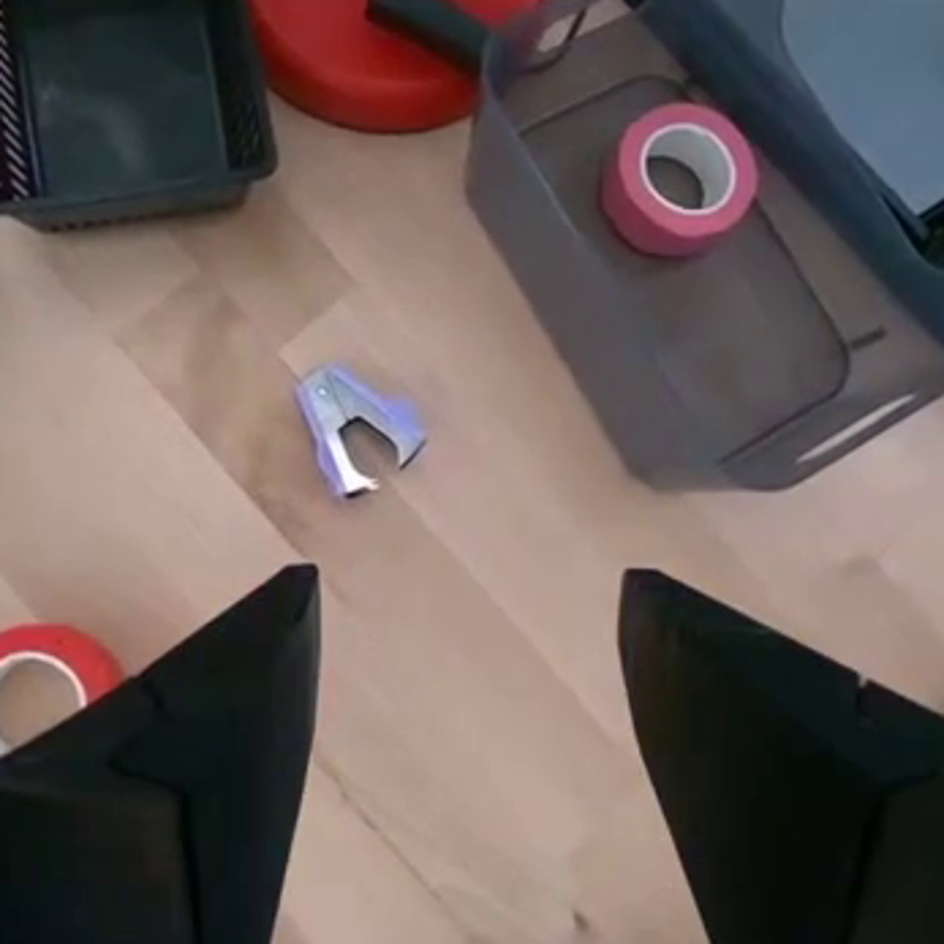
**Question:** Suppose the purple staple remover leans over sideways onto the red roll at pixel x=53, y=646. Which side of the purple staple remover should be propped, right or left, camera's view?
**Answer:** left

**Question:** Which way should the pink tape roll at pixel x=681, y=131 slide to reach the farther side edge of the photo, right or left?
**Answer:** left

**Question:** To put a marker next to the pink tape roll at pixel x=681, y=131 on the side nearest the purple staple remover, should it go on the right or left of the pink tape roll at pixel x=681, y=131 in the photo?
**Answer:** left

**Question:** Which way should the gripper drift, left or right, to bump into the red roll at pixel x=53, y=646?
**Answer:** left

